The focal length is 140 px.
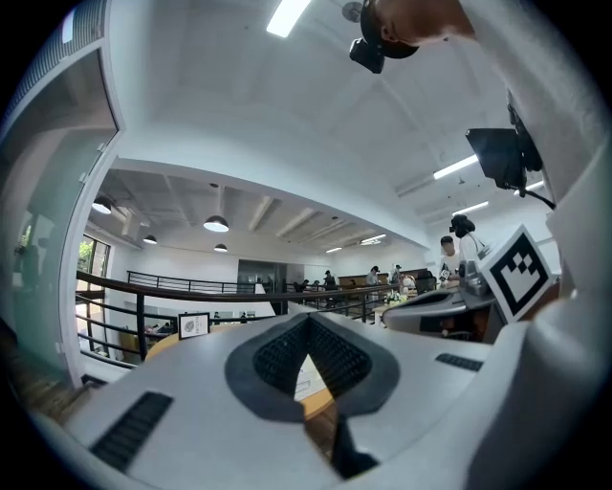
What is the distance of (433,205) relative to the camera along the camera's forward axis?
379.2cm

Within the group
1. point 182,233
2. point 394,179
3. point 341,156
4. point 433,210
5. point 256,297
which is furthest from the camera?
point 182,233

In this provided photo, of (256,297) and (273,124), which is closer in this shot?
(256,297)

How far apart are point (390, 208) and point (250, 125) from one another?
3124 mm

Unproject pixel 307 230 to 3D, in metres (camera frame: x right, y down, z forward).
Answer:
(0.067, -0.599, 6.053)

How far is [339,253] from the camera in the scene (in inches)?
271.46

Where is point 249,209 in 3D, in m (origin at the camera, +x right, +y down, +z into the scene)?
(-1.898, -1.181, 4.581)

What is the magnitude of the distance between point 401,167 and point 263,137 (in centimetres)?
304.6

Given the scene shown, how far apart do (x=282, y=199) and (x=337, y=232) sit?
4.608m

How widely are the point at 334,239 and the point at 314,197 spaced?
509.3 centimetres

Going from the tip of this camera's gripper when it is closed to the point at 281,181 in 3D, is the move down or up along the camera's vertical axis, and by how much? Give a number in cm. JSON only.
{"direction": "up", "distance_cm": 76.0}

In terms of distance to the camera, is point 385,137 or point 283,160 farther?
point 385,137

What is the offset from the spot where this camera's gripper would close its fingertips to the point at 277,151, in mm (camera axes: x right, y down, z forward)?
(-363, -1229, 1522)

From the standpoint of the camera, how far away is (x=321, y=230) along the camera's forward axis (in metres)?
5.766

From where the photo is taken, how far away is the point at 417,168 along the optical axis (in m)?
2.694

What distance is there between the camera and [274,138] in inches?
66.04

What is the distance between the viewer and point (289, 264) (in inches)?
272.91

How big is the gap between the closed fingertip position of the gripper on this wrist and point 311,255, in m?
6.798

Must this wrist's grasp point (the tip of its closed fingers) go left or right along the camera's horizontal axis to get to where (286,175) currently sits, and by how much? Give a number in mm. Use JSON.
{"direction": "left", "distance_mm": 236}

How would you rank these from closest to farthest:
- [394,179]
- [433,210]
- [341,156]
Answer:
[341,156] → [394,179] → [433,210]

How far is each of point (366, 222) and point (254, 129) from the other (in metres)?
2.177

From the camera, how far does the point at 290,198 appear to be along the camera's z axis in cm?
165.7

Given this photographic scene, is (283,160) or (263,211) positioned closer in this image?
(283,160)

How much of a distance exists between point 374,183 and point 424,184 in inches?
61.90

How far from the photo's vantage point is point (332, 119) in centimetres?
193.3

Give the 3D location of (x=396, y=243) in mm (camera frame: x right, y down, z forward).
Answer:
(3904, -33, 5642)

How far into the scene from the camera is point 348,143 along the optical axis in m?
2.387
